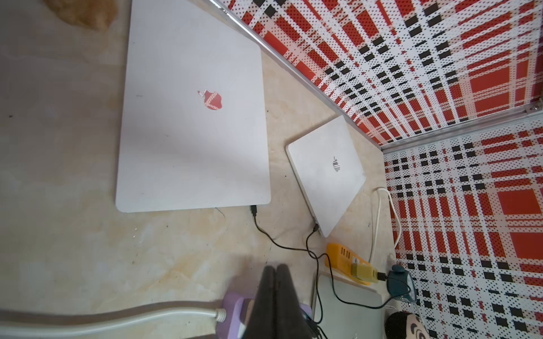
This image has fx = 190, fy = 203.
Given the point at 220,82 and the point at 463,25, the farther one from the lens is the point at 463,25.
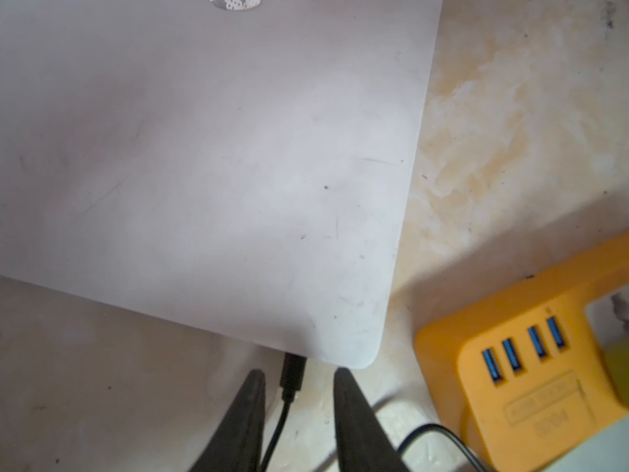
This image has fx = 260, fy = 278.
Given the point at 169,296 and the point at 546,200, the farther one from the lens is the point at 546,200.
